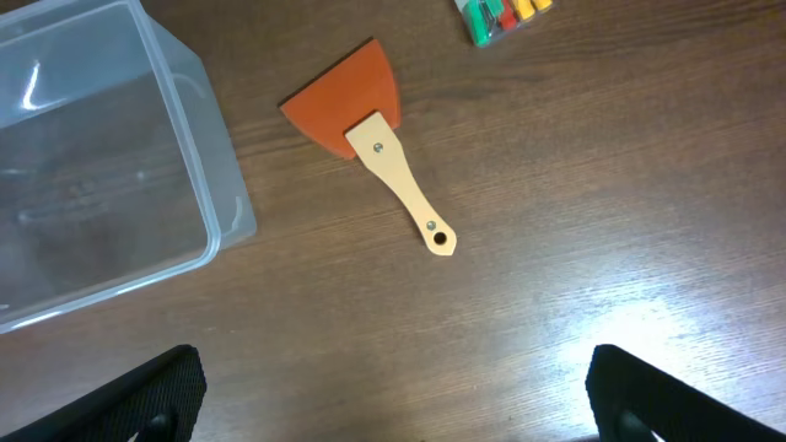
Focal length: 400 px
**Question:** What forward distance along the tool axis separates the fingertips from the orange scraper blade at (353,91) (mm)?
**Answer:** 270 mm

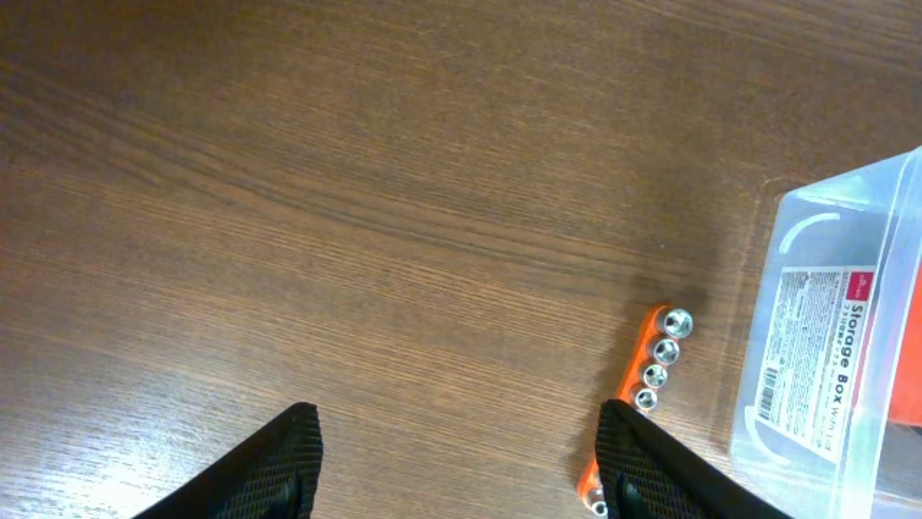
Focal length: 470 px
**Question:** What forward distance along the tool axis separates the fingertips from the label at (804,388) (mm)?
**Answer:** 106 mm

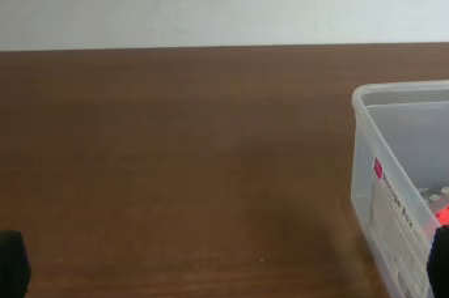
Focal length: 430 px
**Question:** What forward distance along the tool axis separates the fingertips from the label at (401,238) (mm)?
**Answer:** 107 mm

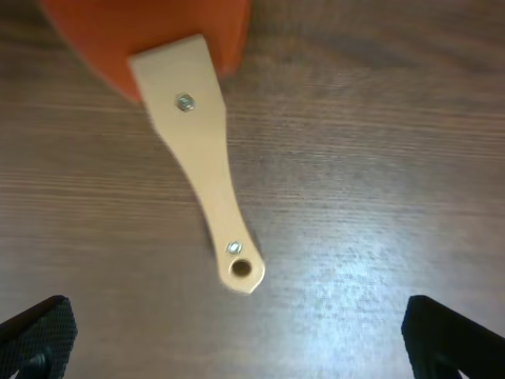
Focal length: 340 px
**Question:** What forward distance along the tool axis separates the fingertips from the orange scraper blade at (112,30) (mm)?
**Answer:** 86 mm

